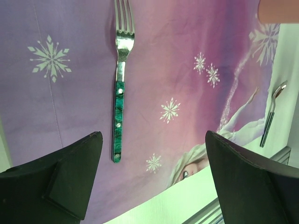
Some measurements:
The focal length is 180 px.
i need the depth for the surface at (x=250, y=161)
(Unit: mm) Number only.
84

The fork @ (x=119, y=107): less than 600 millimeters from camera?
Yes.

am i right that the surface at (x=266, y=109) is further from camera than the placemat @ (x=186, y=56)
Yes.

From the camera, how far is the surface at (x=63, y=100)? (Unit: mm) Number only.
202

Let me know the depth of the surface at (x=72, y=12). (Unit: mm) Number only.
187

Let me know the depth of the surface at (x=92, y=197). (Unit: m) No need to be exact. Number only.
0.26

